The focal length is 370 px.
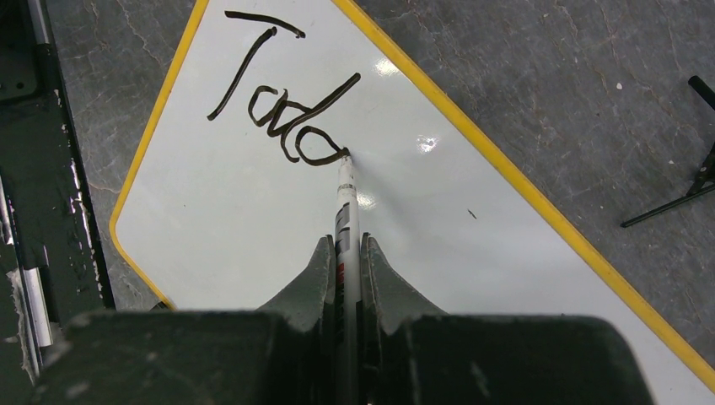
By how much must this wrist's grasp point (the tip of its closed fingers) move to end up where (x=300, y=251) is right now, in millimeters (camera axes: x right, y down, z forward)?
(-32, 12, 73)

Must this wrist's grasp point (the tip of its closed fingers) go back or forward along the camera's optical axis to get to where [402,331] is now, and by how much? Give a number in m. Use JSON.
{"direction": "back", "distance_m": 0.116}

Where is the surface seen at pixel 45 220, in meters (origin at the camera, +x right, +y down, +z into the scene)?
(-0.282, 0.015, 0.329)

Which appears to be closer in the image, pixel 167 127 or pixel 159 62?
pixel 167 127

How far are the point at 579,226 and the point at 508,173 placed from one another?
27.5 cm

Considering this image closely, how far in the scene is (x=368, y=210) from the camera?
0.627 ft

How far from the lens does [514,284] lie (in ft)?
0.563

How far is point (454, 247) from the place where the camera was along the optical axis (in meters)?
0.178

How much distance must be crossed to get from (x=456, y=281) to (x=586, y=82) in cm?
33.3

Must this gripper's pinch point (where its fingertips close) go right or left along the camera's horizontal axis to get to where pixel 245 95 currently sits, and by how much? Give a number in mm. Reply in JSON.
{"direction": "left", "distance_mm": 58}

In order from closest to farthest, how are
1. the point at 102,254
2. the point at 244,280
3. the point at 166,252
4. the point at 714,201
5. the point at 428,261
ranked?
1. the point at 428,261
2. the point at 244,280
3. the point at 166,252
4. the point at 102,254
5. the point at 714,201

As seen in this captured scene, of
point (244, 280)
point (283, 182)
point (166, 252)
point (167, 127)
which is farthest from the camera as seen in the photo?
point (166, 252)

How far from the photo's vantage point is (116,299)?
12.87 inches

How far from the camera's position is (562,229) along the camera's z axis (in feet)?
0.503

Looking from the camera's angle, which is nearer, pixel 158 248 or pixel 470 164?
pixel 470 164

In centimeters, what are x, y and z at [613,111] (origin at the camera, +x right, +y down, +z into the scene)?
(27.8, -9.9, 38.9)

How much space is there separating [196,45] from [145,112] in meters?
0.192

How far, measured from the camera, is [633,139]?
38.8 centimetres

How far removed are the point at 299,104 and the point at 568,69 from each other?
344 millimetres

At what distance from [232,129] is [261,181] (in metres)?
0.034

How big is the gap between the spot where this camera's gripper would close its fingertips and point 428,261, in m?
0.055

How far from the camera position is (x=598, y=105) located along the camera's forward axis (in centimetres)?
38.9

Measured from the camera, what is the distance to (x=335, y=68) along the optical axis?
6.64 inches

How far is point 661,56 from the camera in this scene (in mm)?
403

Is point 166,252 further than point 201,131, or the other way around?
point 166,252

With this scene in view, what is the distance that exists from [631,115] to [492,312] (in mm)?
344

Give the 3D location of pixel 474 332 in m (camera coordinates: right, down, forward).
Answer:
(0.011, 0.012, 0.033)
